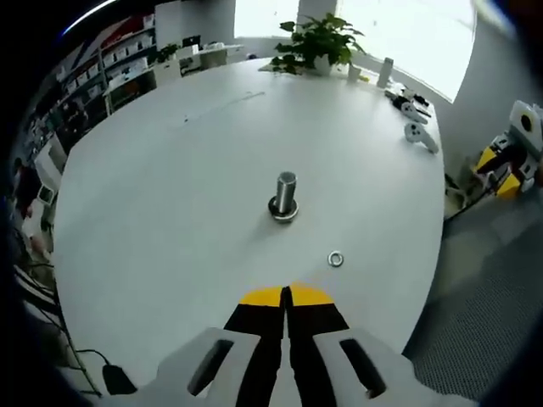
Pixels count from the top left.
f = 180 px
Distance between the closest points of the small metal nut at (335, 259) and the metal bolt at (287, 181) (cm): 6.9
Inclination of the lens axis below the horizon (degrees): 54
